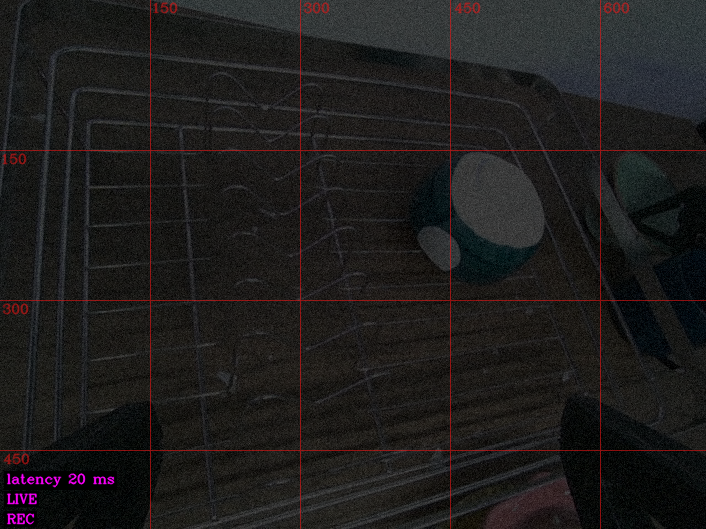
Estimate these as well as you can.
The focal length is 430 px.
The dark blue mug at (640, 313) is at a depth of sixteen inches.
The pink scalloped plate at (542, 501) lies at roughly twelve inches from the camera.
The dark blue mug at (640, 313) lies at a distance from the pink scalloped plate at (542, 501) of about nine inches.
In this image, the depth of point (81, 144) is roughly thirteen inches.
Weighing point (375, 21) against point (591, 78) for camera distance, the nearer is point (375, 21).
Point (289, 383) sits twelve inches from the camera.
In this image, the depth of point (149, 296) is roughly twelve inches.
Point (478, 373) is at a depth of fourteen inches.
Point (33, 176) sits twelve inches from the camera.
